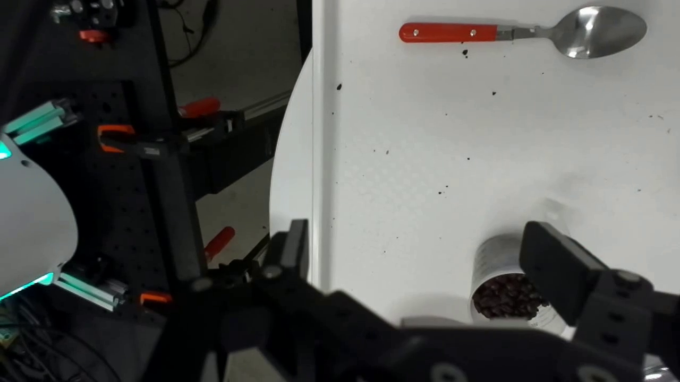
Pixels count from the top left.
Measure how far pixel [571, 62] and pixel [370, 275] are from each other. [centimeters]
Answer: 31.3
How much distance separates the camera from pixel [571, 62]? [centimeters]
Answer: 35.4
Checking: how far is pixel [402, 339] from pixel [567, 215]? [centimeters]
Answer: 38.8
